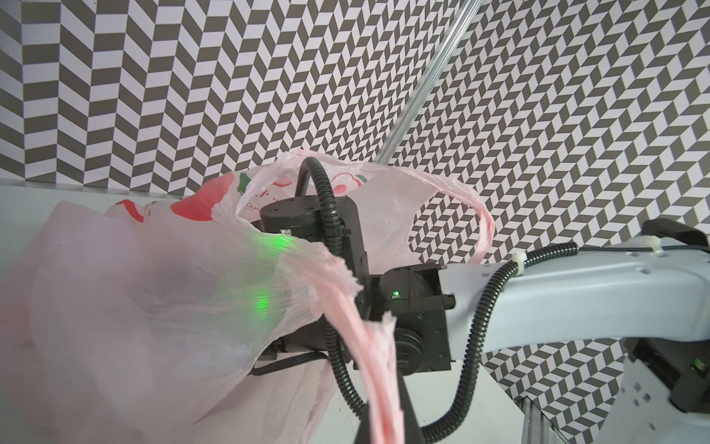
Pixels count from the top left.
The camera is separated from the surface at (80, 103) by 31.8 centimetres.
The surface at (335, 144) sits 64.3 centimetres from the camera.
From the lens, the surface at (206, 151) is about 44.9 centimetres away.
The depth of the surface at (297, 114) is 52.1 centimetres.
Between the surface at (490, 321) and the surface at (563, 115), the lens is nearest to the surface at (490, 321).
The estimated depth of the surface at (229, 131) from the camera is 45.4 centimetres.
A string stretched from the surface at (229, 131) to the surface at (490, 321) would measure 50.6 centimetres.
